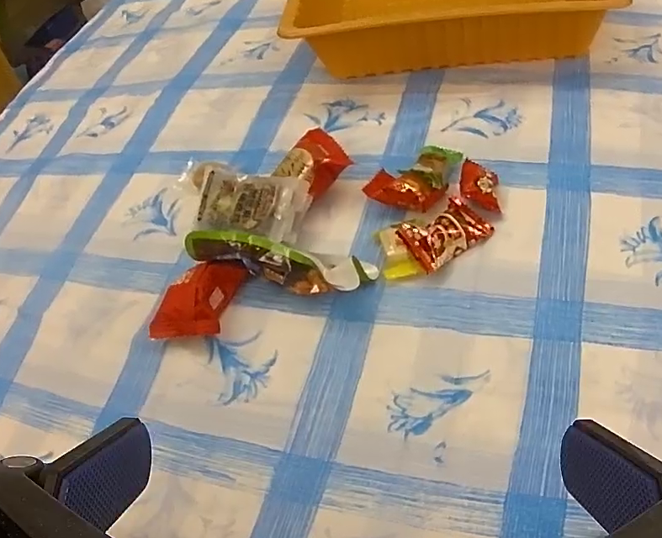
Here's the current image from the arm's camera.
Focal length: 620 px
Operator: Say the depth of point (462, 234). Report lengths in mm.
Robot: 368
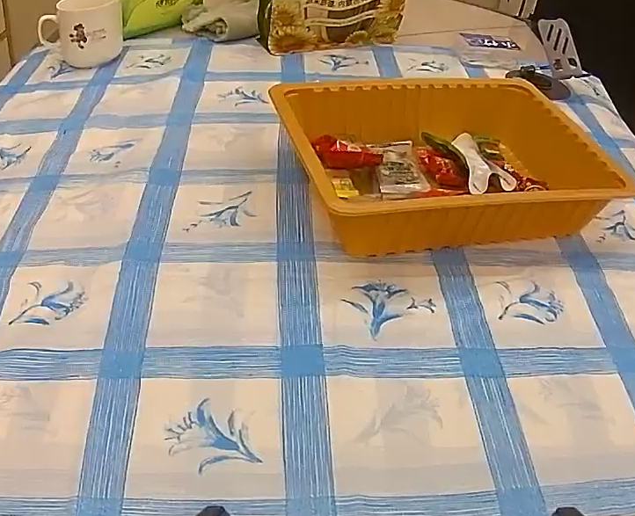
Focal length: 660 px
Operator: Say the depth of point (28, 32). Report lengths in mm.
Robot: 1525
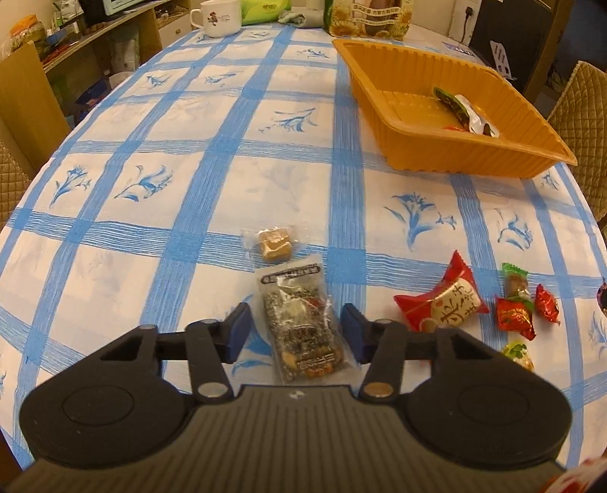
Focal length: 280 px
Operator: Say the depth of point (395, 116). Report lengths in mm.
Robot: 184
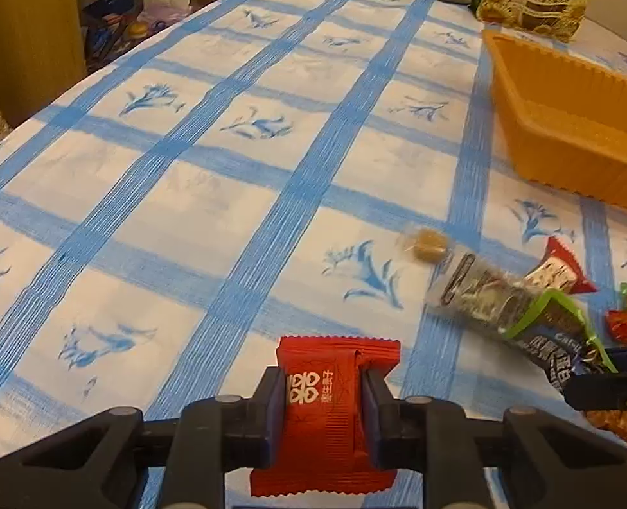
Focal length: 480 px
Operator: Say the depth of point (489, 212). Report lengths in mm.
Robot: 356
